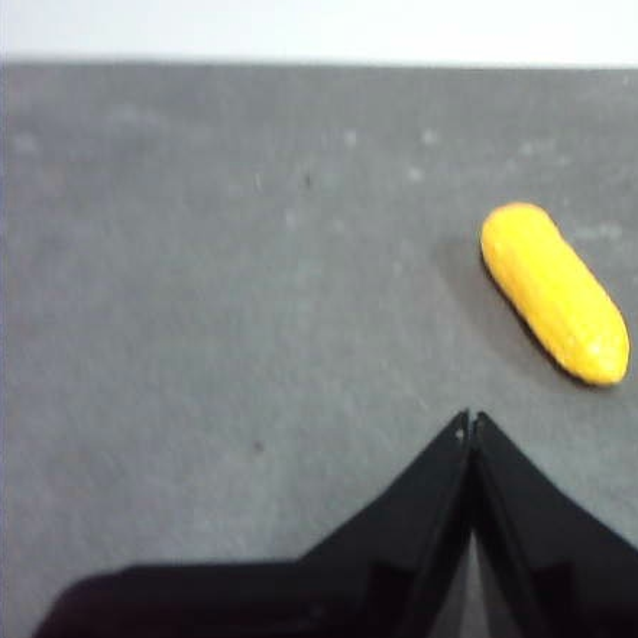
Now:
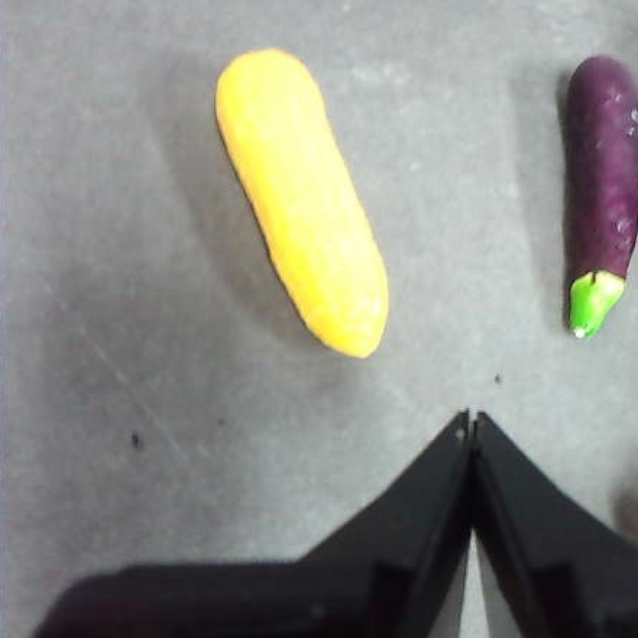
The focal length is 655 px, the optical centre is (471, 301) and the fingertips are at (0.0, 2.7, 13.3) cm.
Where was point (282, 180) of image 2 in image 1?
[533, 265]
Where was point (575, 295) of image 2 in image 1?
out of view
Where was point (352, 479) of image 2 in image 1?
[622, 485]
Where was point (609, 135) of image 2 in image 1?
out of view
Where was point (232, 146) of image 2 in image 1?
[494, 261]
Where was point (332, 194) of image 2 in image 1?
[571, 268]
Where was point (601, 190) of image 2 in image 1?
out of view
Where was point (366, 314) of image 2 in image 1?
[610, 340]
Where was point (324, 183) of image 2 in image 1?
[564, 263]
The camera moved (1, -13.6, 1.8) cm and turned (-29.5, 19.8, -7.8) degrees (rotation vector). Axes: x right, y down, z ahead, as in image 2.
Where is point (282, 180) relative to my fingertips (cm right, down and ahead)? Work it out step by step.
Match in image 1: (533, 265)
Lens distortion: small
Without the rotation = (533, 265) rotated by (29.5, -19.8, 7.8) degrees = (321, -135)
Parallax in y = -135 − 180 = -315 px
Pixels from centre = -135 − 301 = -436 px
Depth = (focal length × move down − pixels from centre × move ahead) / parallax = (655 × (-13.6) − (-436) × 1.8) / (-315) = (-8908 − (-784.8)) / (-315) = -8123.2 / (-315) = 25.8 cm
Right of the camera = (x − centre x) × depth / focal length = (282 − 471) × 25.8 / 655 = -7.4 cm
Down from the camera = (y − centre y) × depth / focal length = (180 − 301) × 25.8 / 655 = -4.8 cm
From the fingertips = (right, down, depth) − fingertips = (-7.4, -4.8, 25.8) − (0.0, 2.7, 13.3) = (-7.4, -7.5, 12.5) cm
Between the fingers? no
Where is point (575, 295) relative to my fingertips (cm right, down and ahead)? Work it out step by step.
Match in image 1: out of view, so can't triangulate
Depth ≈ 32.2 cm
Right of the camera = (x − centre x) × depth / focal length = (575 − 471) × 32.2 / 655 = 5.1 cm
Down from the camera = (y − centre y) × depth / focal length = (295 − 301) × 32.2 / 655 = -0.3 cm
From the fingertips = (right, down, depth) − fingertips = (5.1, -0.3, 32.2) − (0.0, 2.7, 13.3) = (5.1, -3.0, 18.9) cm
Between the fingers? no
